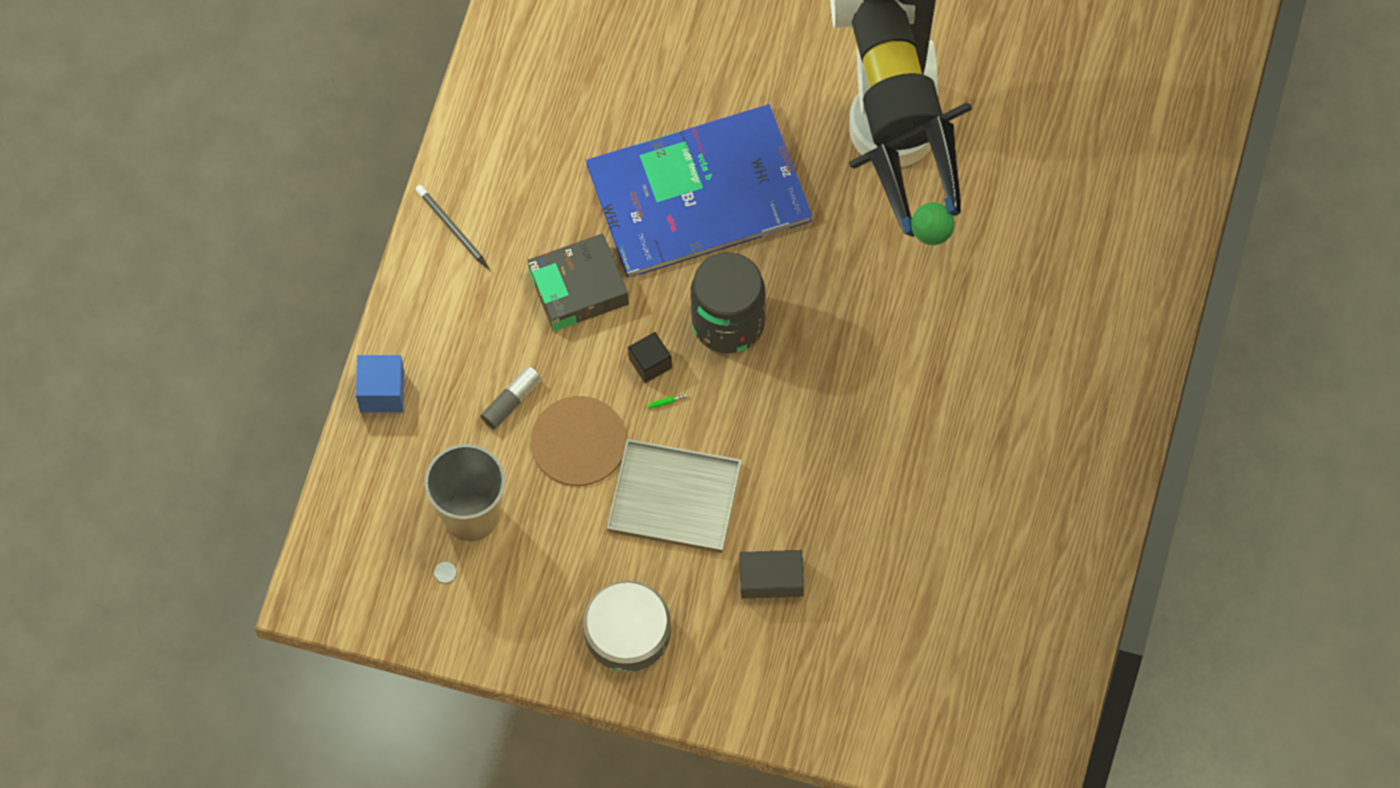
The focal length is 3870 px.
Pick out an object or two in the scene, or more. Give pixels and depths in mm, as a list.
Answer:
- coaster (578,440): 3865 mm
- can (627,626): 3755 mm

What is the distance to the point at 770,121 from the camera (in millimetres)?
3991

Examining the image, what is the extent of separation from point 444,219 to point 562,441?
274 millimetres

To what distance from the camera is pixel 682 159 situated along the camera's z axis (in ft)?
13.04

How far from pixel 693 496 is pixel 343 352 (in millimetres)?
858

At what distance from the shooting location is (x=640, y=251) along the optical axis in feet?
12.91

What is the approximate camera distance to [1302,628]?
4428 millimetres

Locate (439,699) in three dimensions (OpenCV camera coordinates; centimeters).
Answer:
(-29.6, 34.8, 440.7)

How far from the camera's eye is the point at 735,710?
375.7 cm

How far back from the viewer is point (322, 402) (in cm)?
455.2

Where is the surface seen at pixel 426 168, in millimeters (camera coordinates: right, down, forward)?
(-282, -232, 3989)

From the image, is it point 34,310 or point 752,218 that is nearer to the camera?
point 752,218

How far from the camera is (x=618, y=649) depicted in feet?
12.29

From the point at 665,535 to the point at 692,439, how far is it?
10.7 cm

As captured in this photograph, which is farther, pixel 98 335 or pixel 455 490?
pixel 98 335

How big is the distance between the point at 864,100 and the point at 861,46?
2.17 inches

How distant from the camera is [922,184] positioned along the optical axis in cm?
397.5
